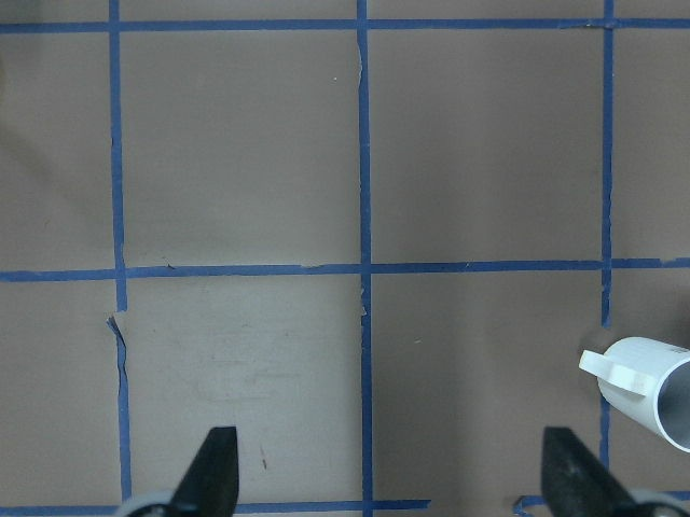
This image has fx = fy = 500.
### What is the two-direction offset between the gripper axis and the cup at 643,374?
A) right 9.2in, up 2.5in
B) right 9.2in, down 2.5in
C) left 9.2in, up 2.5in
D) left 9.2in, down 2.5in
B

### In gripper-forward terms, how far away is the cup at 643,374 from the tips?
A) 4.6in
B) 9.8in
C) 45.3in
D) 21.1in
B

